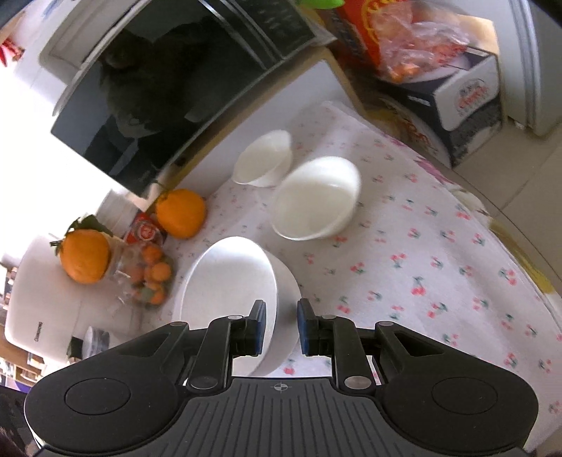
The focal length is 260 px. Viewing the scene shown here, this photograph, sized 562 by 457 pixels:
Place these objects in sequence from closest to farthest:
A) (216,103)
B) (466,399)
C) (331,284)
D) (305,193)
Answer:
(466,399), (331,284), (305,193), (216,103)

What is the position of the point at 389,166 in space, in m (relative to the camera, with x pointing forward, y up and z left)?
(0.291, 0.094, -0.131)

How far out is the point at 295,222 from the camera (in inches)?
12.86

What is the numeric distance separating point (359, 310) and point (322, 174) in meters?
0.172

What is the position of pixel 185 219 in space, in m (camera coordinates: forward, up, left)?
(0.451, 0.043, 0.174)

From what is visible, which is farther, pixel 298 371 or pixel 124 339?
pixel 124 339

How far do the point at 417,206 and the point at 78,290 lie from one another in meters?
0.549

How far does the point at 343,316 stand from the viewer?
0.248m

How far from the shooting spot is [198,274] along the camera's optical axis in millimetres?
185

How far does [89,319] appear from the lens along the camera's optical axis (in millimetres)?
375

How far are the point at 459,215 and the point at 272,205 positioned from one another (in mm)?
217

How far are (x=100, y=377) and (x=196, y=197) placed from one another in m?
0.451

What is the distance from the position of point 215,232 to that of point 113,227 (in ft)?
0.703

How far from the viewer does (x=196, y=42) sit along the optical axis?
0.305 metres

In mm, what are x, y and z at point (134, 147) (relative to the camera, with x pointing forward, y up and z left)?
(386, 168, 258)

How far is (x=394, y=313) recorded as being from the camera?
0.218m

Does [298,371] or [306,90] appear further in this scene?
[306,90]

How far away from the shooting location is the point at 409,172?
0.881 feet

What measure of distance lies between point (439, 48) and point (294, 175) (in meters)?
0.458

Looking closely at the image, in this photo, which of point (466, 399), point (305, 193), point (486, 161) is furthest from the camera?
point (486, 161)

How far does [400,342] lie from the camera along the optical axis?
0.243 feet

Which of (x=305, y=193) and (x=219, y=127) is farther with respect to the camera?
(x=219, y=127)

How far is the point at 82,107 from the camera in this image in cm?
29.8
